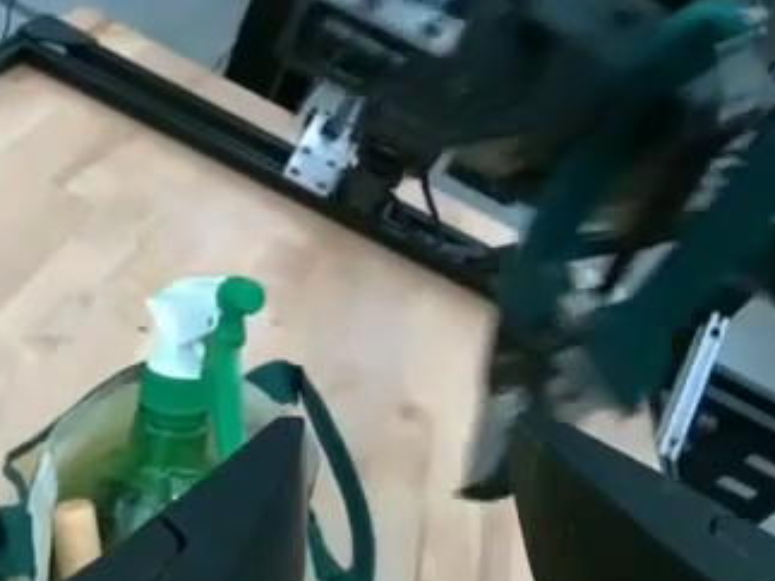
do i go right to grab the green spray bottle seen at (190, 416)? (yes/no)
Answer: no
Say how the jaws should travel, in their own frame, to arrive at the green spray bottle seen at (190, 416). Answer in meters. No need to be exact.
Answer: 0.07 meters left; 0.10 meters down; 0.20 meters forward
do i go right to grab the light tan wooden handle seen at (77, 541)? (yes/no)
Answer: no
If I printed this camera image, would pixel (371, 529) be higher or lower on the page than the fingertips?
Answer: lower
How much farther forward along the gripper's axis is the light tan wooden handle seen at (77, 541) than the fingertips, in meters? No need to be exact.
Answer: roughly 0.16 meters
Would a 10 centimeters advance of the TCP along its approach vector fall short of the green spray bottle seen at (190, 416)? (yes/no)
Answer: yes
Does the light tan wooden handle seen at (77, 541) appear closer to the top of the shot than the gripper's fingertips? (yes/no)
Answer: no
